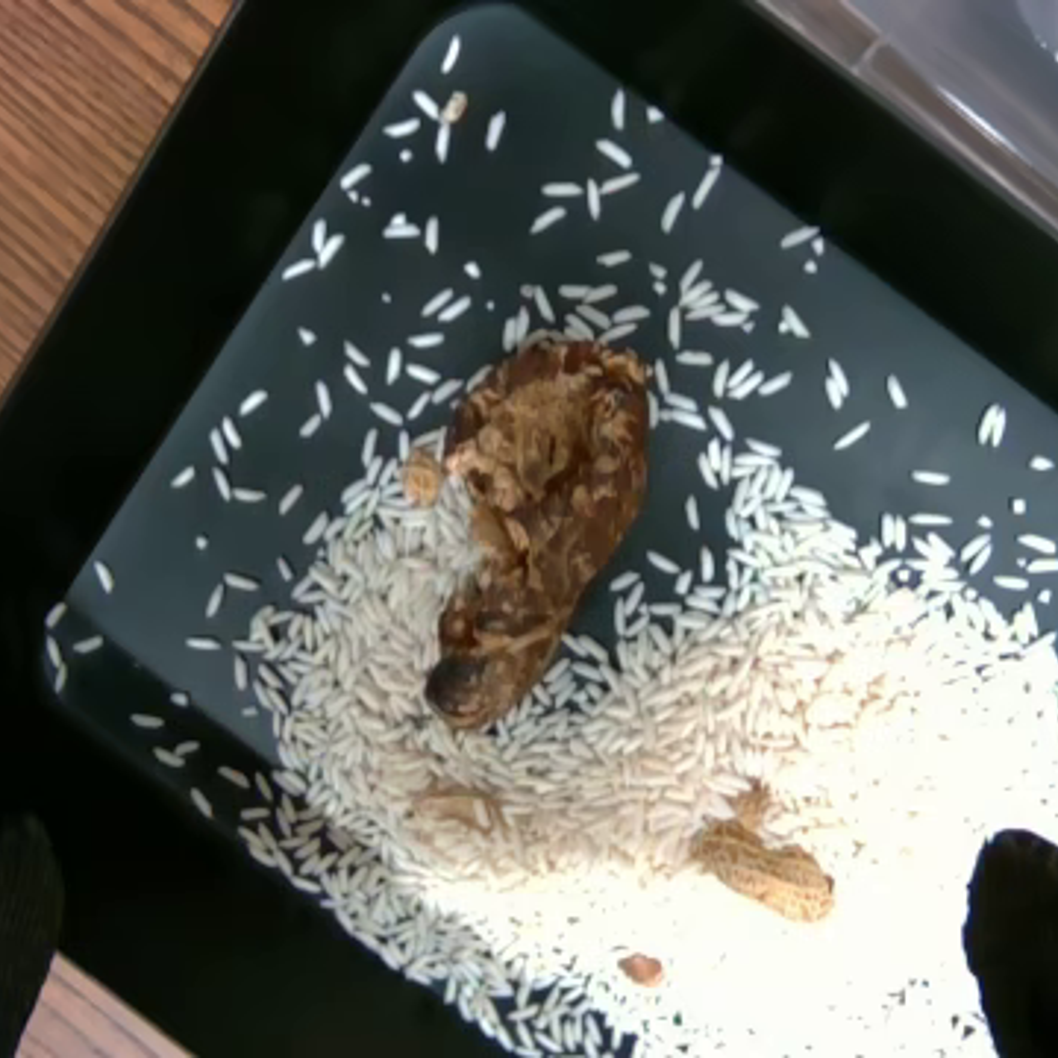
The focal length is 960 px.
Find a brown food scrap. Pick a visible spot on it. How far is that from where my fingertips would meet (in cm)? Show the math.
Where the fingertips would meet: pixel (506, 870), depth ≈ 9.5 cm
Brown food scrap: pixel (551, 424), depth ≈ 15.6 cm
Ahead = object depth - fingertip depth = 15.6 - 9.5 = 6.1 cm
Right of the fingertips ≈ 0.7 cm
Down from the fingertips ≈ -5.1 cm
Total distance = √(ahead² + right² + down²) = √(6.1² + 0.7² + (-5.1)²) = 8.0 cm
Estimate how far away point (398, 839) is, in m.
0.193
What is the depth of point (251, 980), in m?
0.179
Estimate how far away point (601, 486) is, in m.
0.156
